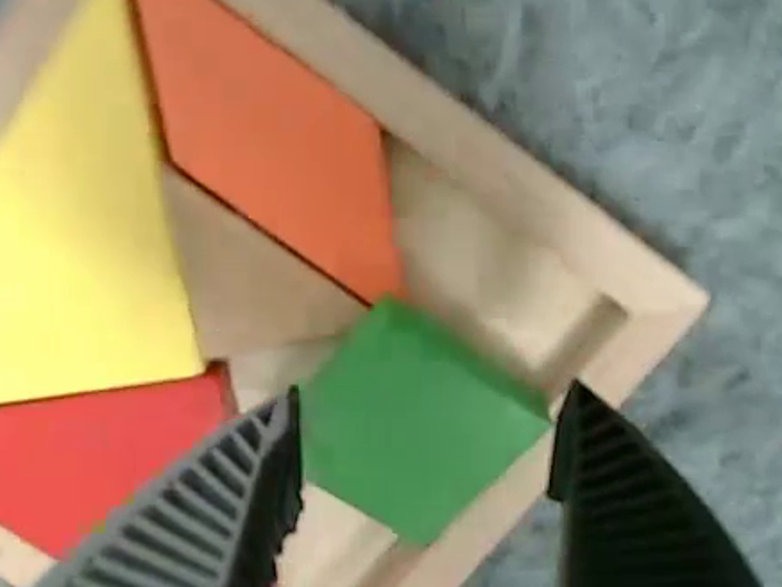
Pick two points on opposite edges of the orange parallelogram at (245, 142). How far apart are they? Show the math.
Physical size ≈ 2.6 cm
Edges: (209, 193), (303, 65)
Size in the image = √((303 − 209)² + (193 − 65)²) = 159 px
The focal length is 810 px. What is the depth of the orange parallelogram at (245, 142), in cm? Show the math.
Depth = focal length × physical size ÷ size in the image = 810 × 2.6 ÷ 159 = 13.2 cm
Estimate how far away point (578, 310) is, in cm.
14.0
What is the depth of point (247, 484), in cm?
10.3
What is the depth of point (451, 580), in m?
0.157
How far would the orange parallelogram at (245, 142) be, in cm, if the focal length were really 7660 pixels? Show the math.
Depth = focal length × physical size ÷ size in the image = 7660 × 2.6 ÷ 159 = 125.3 cm
